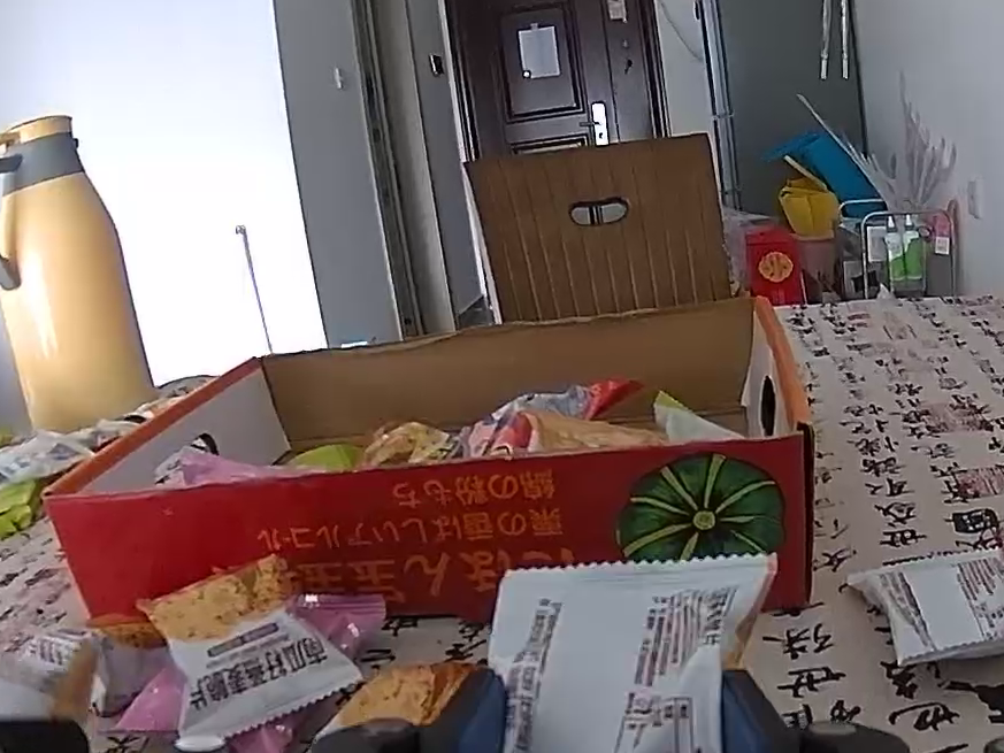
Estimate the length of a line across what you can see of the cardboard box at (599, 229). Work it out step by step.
Physical size ≈ 37.7 cm
Endpoints: (484, 242), (720, 217)
Size in the image = √((720 − 484)² + (242 − 217)²) = 237 px
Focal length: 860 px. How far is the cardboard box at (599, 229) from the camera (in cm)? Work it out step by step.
Depth = focal length × physical size ÷ size in the image = 860 × 37.7 ÷ 237 = 136.8 cm
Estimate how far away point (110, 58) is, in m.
2.478
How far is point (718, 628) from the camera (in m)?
0.151
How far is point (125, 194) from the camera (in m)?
2.688
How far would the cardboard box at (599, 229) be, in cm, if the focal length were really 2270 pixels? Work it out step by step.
Depth = focal length × physical size ÷ size in the image = 2270 × 37.7 ÷ 237 = 361.1 cm
